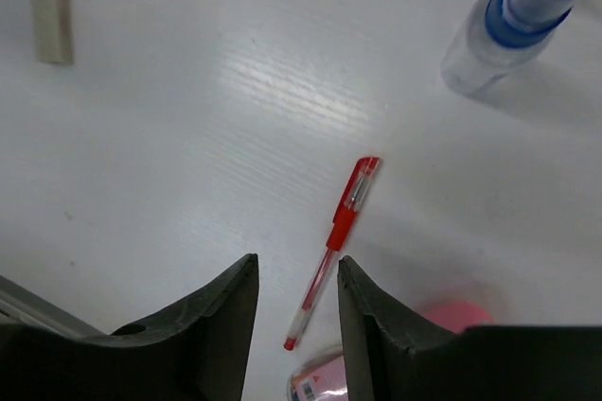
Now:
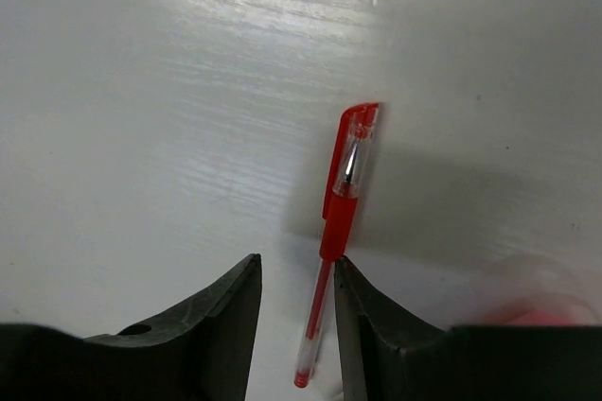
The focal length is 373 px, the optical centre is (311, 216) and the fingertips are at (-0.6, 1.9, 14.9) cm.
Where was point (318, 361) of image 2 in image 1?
[307, 328]
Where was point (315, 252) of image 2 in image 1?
[322, 243]
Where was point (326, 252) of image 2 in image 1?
[331, 244]
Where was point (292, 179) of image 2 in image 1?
[317, 192]
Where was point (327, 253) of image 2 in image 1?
[331, 245]
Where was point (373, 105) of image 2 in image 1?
[376, 158]
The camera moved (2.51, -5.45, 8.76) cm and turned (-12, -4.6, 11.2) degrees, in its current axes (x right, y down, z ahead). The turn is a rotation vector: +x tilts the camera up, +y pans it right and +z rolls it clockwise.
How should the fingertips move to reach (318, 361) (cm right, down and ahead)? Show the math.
Same point in image 1: (307, 328)
Lens distortion: small
Without the rotation = (307, 328) rotated by (12, 4.6, -11.2) degrees = (350, 243)
Disparity in y = 243 − 361 = -118 px
Pixels from centre = 243 − 216 = 27 px
Depth = (focal length × move down − pixels from centre × move ahead) / disparity = (373 × (-5.45) − 27 × 8.76) / (-118) = (-2032.85 − 236.52) / (-118) = -2269.37 / (-118) = 19.2 cm
Right of the camera = (x − centre x) × depth / focal length = (318 − 311) × 19.2 / 373 = 0.4 cm
Down from the camera = (y − centre y) × depth / focal length = (361 − 216) × 19.2 / 373 = 7.5 cm
From the fingertips = (right, down, depth) − fingertips = (0.4, 7.5, 19.2) − (-0.6, 1.9, 14.9) = (1.0, 5.6, 4.3) cm
Would closing now pinch that exact spot? no
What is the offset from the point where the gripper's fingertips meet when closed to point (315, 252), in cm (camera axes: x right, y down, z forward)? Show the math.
Same point in image 1: (322, 243)
Lens distortion: small
Without the rotation = (322, 243) rotated by (12, 4.6, -11.2) degrees = (350, 159)
Disparity in y = 159 − 252 = -93 px
Pixels from centre = 159 − 216 = -57 px
Depth = (focal length × move down − pixels from centre × move ahead) / disparity = (373 × (-5.45) − (-57) × 8.76) / (-93) = (-2032.85 − (-499.32)) / (-93) = -1533.53 / (-93) = 16.5 cm
Right of the camera = (x − centre x) × depth / focal length = (315 − 311) × 16.5 / 373 = 0.2 cm
Down from the camera = (y − centre y) × depth / focal length = (252 − 216) × 16.5 / 373 = 1.6 cm
From the fingertips = (right, down, depth) − fingertips = (0.2, 1.6, 16.5) − (-0.6, 1.9, 14.9) = (0.8, -0.3, 1.6) cm
Would closing now pinch that exact spot? maybe
